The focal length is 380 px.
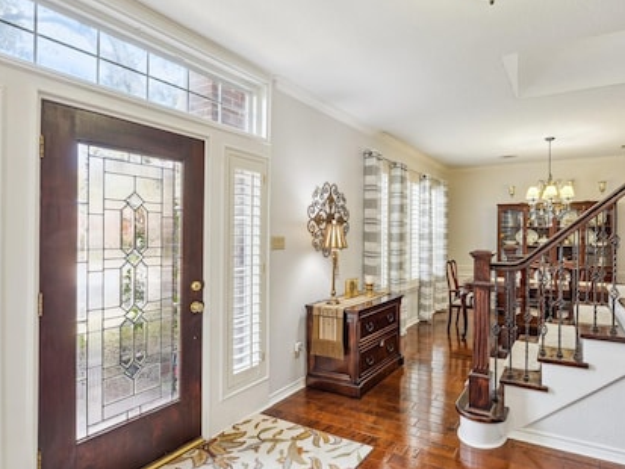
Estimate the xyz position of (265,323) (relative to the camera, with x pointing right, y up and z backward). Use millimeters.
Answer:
(-354, -714, -3217)

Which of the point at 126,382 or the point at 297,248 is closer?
the point at 126,382

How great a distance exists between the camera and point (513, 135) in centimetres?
479

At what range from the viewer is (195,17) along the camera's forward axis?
2372mm

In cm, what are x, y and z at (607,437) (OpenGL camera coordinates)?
(192, -131, -228)

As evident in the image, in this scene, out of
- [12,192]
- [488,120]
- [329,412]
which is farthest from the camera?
[488,120]

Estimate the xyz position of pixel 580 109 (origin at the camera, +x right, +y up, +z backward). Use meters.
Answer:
(2.94, 1.37, -3.71)

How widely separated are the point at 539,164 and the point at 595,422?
5532 mm

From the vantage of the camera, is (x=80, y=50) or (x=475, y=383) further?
(x=475, y=383)

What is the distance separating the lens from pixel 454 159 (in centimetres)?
655

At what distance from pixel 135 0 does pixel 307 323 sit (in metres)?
2.79

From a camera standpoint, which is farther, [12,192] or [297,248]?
[297,248]

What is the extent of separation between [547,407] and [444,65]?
2.60 metres

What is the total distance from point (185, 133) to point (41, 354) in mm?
1434

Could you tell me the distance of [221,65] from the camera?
2800 millimetres

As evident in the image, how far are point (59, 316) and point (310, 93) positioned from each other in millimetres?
2605

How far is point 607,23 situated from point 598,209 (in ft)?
3.96

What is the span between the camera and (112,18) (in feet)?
7.35

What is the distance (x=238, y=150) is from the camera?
2.94 m

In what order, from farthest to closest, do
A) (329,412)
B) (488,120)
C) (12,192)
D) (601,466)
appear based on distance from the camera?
(488,120) → (329,412) → (601,466) → (12,192)

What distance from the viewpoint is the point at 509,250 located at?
659 centimetres

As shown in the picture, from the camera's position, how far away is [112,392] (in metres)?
2.33

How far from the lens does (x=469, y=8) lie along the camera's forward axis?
79.6 inches
